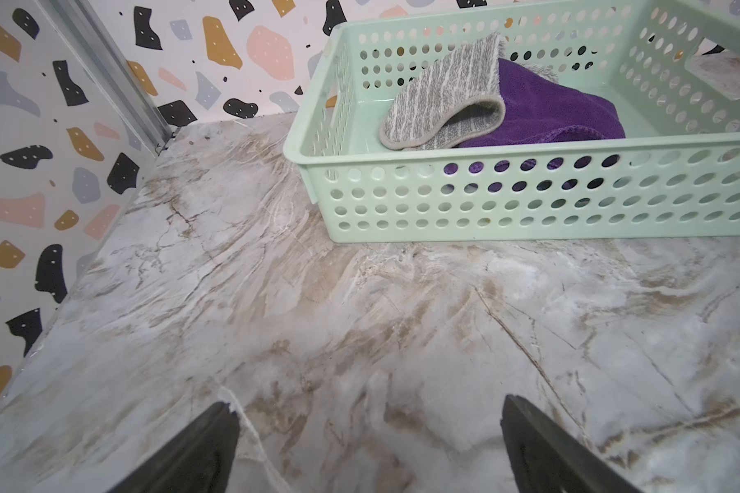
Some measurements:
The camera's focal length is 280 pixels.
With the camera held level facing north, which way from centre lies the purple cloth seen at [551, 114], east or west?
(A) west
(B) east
(B) east
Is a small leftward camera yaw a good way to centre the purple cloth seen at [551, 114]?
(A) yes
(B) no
(B) no
